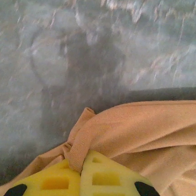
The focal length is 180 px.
1. depth from camera for the spot at pixel (x=140, y=13)
I need it in centimeters.
~9.2 centimetres
2. depth from camera for the spot at pixel (x=182, y=98)
I need it in centimeters.
~10.5 centimetres
3. depth from camera for the shirt seen at (x=85, y=139)
I need it in centimeters.
~8.4 centimetres
4. depth from camera for the spot at pixel (x=100, y=44)
I need it in centimeters.
~9.4 centimetres
5. depth from camera for the spot at pixel (x=106, y=113)
I need it in centimeters.
~8.7 centimetres
6. depth from camera for the spot at pixel (x=32, y=135)
I need it in centimeters.
~10.5 centimetres
7. How much distance separates the camera from the spot at pixel (x=195, y=75)? I need it in centimeters.
~10.2 centimetres
